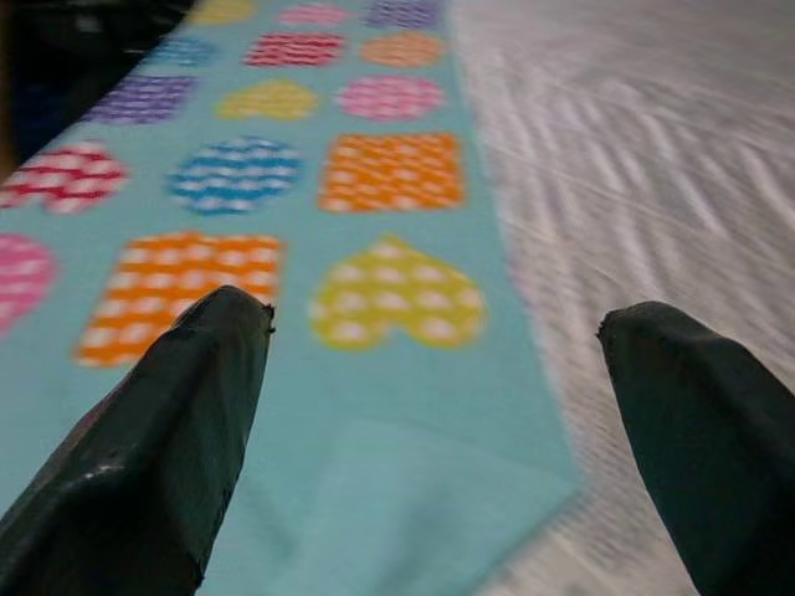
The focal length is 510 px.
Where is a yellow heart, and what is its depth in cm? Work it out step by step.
Position in the image: (390, 286)
Edges: (316, 294), (479, 290)
Size in pixels = sqrt((479 - 316)^2 + (294 - 290)^2) = 163 px
Physical size ≈ 12.3 cm
Distance = focal length * physical size / size in pixels = 510 * 12.3 / 163 = 38.5 cm
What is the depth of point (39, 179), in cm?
50.0
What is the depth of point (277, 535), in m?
0.256
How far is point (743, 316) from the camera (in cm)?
37.0
